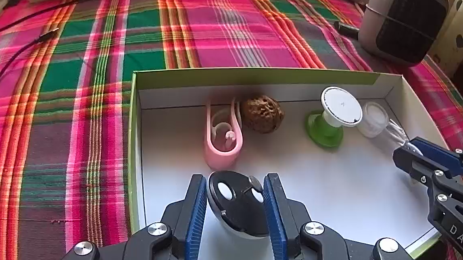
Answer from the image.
Q: The walnut: how wide?
A: It's about 2.9 centimeters across.
Q: What's the camera depth reading for the walnut?
A: Looks like 15.5 centimeters.
